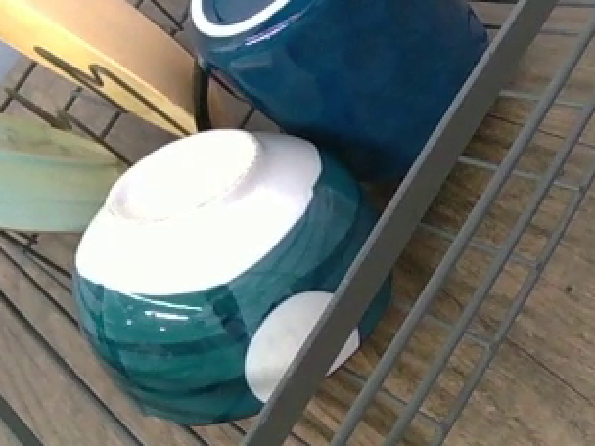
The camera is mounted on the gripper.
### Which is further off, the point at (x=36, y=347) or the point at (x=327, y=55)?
Looks like the point at (x=36, y=347).

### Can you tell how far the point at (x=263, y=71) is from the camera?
I'd say 26.4 centimeters.

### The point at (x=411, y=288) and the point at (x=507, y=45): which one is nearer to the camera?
The point at (x=507, y=45), I think.

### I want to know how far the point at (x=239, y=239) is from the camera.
I'd estimate 23.7 centimeters.

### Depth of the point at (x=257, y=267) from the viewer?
Maybe 23.3 centimeters.

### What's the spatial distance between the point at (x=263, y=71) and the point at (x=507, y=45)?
Close to 10.9 centimeters.

